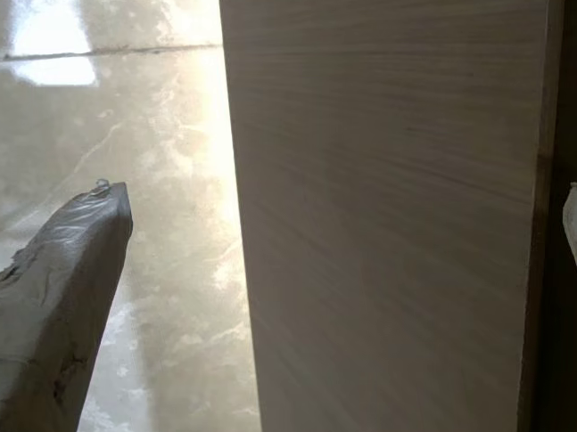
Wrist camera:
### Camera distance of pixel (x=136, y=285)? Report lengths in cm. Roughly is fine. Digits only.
62

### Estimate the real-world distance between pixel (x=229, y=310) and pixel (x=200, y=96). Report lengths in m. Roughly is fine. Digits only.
0.25

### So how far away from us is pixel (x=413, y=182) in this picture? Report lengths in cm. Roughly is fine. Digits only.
20

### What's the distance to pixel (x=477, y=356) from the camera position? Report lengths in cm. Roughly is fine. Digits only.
18

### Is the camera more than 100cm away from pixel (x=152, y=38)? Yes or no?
no

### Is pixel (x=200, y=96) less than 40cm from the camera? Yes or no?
no

